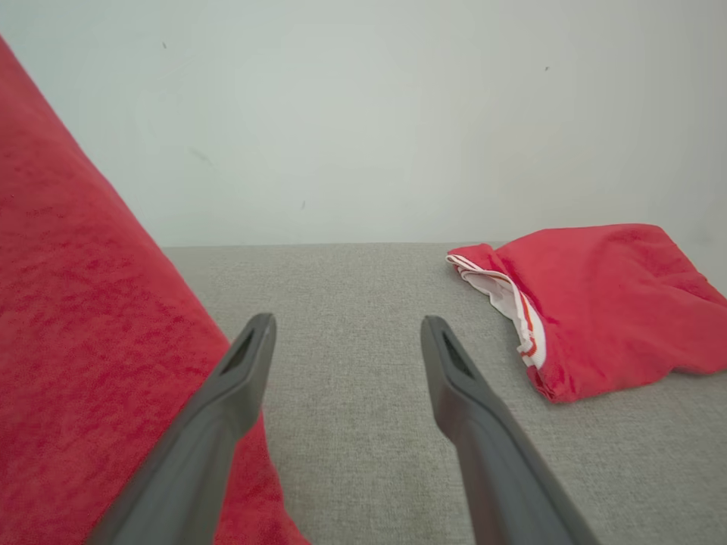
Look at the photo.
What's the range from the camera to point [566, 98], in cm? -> 58.4
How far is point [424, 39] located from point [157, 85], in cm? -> 41.0
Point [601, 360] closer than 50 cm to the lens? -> yes
